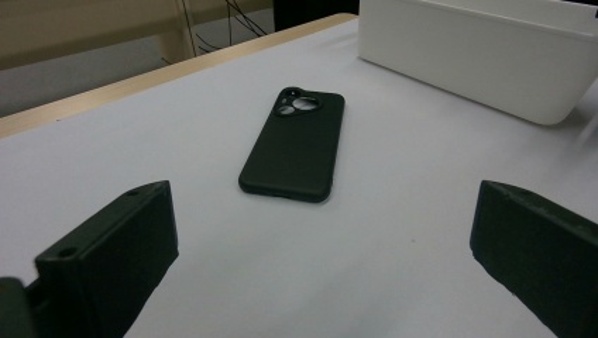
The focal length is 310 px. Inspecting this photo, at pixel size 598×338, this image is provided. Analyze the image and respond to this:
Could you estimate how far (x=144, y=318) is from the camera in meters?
0.18

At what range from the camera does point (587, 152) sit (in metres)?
0.30

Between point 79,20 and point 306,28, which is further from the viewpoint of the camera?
point 79,20

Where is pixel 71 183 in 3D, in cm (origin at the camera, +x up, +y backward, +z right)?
(-1.3, -26.5, -19.9)

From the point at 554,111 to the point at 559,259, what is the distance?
323 millimetres

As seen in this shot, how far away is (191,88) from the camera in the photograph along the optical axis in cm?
39.4

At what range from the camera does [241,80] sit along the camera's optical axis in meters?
0.41

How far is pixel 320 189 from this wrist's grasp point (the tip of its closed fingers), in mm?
138

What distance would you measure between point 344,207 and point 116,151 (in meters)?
0.23

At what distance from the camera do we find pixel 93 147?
30.2cm

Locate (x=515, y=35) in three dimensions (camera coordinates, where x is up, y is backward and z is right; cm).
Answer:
(13.1, -29.8, 21.2)

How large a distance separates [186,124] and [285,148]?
121 millimetres

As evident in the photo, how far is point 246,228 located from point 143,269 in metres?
0.16

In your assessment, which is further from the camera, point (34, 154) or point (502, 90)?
point (502, 90)

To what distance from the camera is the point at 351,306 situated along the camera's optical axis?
0.621ft

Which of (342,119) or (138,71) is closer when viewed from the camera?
(342,119)

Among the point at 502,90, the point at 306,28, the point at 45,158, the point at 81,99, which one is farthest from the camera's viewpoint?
the point at 306,28

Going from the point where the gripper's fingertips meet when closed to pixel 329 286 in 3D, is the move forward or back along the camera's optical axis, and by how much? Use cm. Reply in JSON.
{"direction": "forward", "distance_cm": 8.5}

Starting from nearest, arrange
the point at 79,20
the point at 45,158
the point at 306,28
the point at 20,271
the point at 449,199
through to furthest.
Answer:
the point at 20,271 < the point at 449,199 < the point at 45,158 < the point at 306,28 < the point at 79,20

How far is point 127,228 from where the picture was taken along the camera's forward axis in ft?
0.23

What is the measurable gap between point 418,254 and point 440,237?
2.6cm

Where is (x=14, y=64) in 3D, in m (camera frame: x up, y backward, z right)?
(0.431, -1.245, -1.162)

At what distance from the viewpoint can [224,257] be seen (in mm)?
213

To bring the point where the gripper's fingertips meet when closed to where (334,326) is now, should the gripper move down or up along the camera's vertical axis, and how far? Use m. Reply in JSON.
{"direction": "down", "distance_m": 0.086}

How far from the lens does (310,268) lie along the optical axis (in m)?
0.21

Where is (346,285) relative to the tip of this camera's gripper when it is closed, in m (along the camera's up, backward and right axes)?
(-0.068, -0.086, 0.021)

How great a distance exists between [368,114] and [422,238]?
0.552 feet
